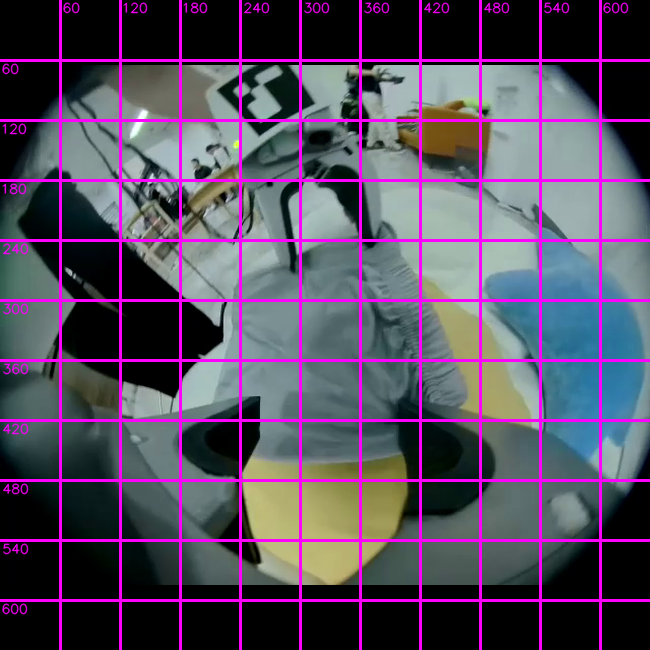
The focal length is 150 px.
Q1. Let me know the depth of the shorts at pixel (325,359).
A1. 4.5 inches

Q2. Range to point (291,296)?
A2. 5.3 inches

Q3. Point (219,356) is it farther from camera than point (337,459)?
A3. yes

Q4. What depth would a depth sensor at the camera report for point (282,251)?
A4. 5.4 inches

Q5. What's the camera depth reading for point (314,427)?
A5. 4.0 inches

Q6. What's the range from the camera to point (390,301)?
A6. 4.3 inches

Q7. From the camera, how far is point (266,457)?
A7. 4.0 inches

